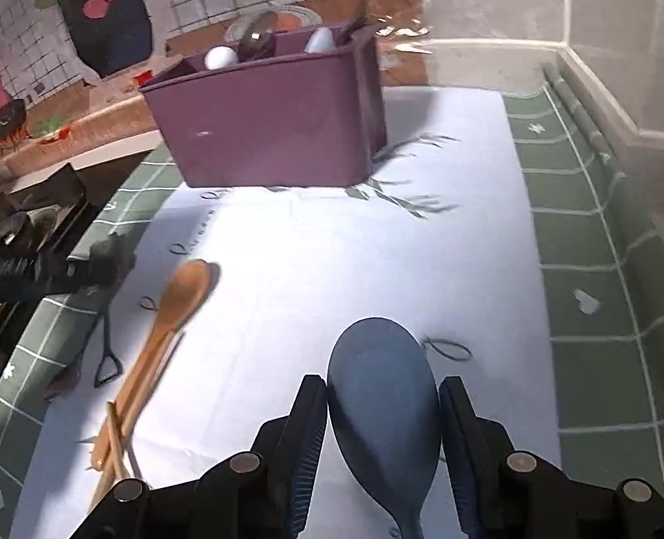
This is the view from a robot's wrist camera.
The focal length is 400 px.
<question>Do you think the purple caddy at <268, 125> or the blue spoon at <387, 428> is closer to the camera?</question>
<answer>the blue spoon</answer>
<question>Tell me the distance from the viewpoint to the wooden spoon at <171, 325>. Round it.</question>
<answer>about 23 cm</answer>
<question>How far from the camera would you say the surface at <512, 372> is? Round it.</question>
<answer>about 16 cm</answer>
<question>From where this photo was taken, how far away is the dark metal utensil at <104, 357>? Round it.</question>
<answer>about 23 cm</answer>
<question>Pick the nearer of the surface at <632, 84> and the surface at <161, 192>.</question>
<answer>the surface at <632, 84></answer>
